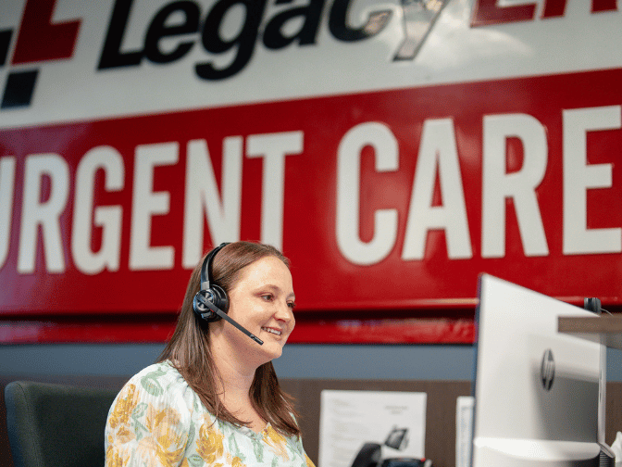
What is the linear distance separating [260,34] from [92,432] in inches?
55.9

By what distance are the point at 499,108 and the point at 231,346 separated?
106 centimetres

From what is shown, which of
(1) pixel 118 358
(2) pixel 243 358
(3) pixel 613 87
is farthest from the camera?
(1) pixel 118 358

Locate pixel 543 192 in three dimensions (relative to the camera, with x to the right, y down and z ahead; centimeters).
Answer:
(61, -11, 221)

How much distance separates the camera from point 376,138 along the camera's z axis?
2.40 m

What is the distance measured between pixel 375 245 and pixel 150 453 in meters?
1.09

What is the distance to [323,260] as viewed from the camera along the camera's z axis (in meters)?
2.41

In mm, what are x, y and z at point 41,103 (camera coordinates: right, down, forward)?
(-887, -428, 2859)

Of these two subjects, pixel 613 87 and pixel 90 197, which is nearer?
pixel 613 87

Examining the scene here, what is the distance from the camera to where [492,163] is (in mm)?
2269

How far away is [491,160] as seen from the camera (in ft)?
7.44

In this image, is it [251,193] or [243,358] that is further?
[251,193]

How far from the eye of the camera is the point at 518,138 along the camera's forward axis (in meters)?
2.25

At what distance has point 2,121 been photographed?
2890 mm

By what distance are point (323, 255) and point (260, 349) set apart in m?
0.81

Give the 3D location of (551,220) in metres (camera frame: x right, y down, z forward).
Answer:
(0.62, -0.03, 2.19)

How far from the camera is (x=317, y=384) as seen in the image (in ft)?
7.63

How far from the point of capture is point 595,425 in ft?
4.27

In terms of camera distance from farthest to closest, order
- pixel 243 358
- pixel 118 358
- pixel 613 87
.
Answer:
pixel 118 358 > pixel 613 87 > pixel 243 358

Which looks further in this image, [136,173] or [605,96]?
[136,173]

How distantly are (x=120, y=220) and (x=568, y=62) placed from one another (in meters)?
1.41

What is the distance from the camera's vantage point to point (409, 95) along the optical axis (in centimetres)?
239

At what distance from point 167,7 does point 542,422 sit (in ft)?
6.76
